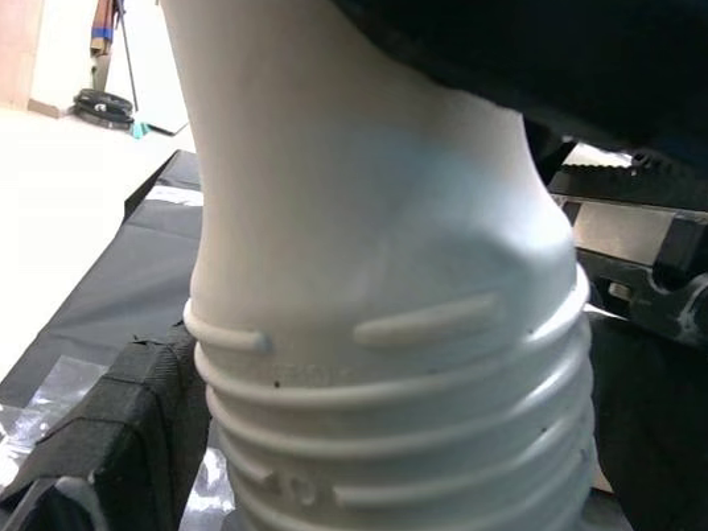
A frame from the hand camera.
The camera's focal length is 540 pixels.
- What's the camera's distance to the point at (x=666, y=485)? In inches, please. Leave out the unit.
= 2.5
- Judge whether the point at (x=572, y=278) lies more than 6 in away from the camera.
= No
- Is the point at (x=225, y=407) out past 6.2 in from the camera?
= No
